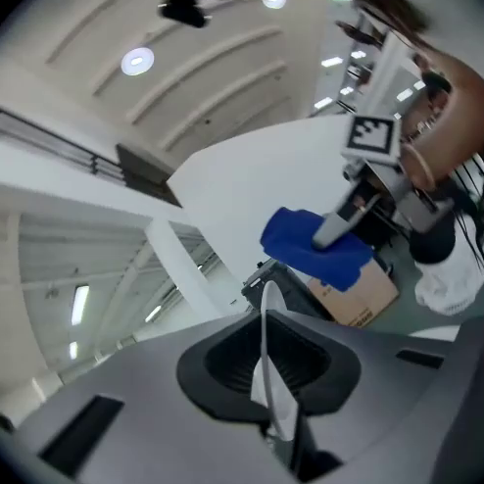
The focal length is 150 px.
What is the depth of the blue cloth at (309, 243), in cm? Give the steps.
Actual size ≈ 14.1 cm
Edge pixels: (268, 222), (359, 268)
Apparent size = √((359 − 268)² + (268 − 222)²) = 102 px
Depth = focal length × actual size / apparent size = 150 × 14.1 / 102 = 20.7 cm
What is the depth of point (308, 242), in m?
0.199
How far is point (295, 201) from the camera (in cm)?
232.5
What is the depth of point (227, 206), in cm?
245.6
